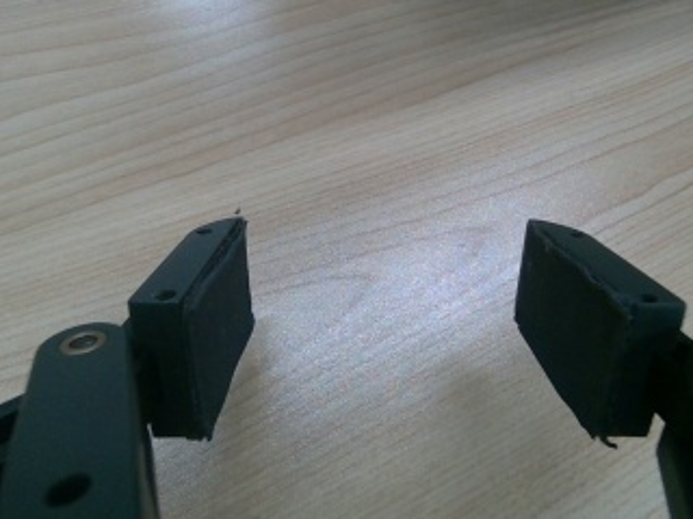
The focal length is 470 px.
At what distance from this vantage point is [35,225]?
0.428 feet

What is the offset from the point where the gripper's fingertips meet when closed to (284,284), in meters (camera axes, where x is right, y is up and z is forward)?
(-0.023, -0.011, 0.019)

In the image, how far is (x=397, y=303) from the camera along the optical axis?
0.126 m

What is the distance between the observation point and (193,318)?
72 millimetres

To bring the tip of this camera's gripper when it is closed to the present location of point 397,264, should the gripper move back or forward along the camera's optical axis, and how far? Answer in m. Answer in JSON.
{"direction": "forward", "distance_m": 0.024}

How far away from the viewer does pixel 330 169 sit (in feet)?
0.481

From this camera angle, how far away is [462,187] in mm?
147

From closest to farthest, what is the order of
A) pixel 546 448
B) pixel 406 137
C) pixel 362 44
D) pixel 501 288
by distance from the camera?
1. pixel 546 448
2. pixel 501 288
3. pixel 406 137
4. pixel 362 44

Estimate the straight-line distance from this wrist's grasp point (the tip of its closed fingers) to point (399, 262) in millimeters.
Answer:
26

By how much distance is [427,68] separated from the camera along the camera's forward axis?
173 millimetres

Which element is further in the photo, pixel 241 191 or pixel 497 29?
pixel 497 29

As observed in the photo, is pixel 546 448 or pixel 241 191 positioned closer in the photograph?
pixel 546 448

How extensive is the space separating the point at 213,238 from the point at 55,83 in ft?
0.369

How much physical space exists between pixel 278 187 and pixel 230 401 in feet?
0.210

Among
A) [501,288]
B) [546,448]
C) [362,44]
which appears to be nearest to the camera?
[546,448]

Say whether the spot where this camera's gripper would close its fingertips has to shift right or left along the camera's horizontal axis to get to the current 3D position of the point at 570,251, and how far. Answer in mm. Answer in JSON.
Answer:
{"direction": "right", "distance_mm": 35}

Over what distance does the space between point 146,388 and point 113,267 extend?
0.065 meters

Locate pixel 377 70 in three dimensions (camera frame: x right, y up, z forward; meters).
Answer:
(0.011, 0.069, 0.171)

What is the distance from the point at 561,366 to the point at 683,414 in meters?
0.023

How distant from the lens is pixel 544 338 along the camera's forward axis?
94mm

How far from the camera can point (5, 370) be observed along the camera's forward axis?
111mm

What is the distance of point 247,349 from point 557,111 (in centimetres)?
13.5

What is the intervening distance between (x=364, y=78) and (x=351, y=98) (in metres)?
0.011

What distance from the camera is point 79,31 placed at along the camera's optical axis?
17.0 centimetres

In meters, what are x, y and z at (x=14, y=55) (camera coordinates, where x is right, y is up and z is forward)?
(-0.114, 0.070, 0.162)

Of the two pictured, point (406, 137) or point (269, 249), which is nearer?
point (269, 249)

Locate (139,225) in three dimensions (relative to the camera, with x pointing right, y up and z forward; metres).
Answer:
(-0.058, 0.009, 0.133)
